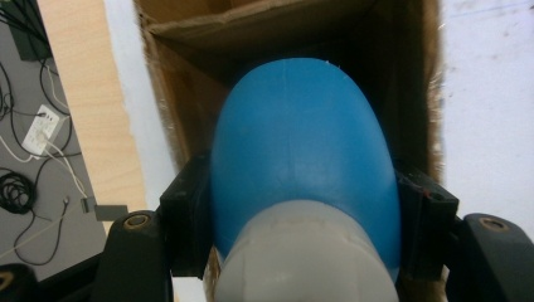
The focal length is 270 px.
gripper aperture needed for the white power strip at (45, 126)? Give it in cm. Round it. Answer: About 11 cm, judging by the image.
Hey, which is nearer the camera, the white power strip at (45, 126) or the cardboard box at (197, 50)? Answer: Pretty sure it's the cardboard box.
